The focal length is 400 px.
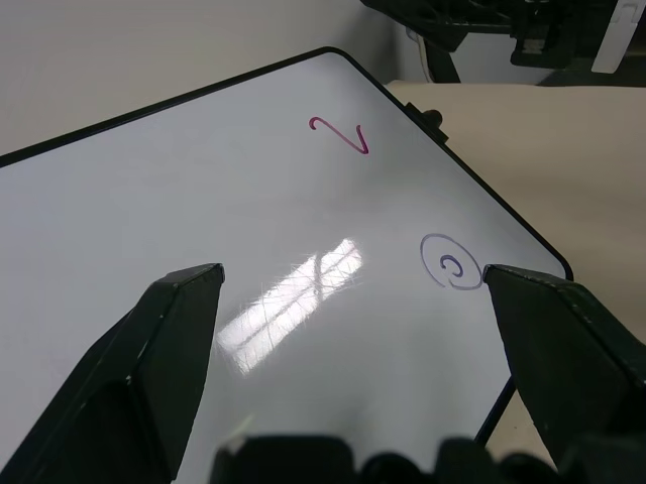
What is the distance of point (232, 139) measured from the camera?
19.3 centimetres

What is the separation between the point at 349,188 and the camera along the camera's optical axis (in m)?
0.201

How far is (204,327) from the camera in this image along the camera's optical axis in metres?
0.091

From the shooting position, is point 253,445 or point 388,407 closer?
point 253,445

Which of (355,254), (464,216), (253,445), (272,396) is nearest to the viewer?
(253,445)

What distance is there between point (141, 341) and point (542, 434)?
7.7 cm

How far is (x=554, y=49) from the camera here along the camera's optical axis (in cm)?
18.4

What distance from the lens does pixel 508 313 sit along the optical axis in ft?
0.309

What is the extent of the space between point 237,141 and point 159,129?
0.035 m

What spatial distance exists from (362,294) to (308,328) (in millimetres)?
30

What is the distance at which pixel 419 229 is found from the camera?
0.201 meters

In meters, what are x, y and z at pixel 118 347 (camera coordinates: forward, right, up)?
(0.064, -0.033, -0.016)

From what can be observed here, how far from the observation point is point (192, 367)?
81mm

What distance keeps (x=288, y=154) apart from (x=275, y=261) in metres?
0.061

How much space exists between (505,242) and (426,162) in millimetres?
62

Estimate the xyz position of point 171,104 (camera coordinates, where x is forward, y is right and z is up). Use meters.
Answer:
(0.192, -0.073, 0.070)

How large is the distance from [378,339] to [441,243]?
6.6 centimetres

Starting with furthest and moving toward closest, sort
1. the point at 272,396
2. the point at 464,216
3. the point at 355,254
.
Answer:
the point at 464,216
the point at 355,254
the point at 272,396

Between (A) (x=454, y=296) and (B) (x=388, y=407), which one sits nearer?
(B) (x=388, y=407)

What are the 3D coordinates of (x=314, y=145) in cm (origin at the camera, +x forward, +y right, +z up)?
(20.8, -0.4, 5.3)

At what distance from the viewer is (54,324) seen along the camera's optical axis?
0.130m

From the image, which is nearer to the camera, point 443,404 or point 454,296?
point 443,404

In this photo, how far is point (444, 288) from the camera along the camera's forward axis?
0.614 ft
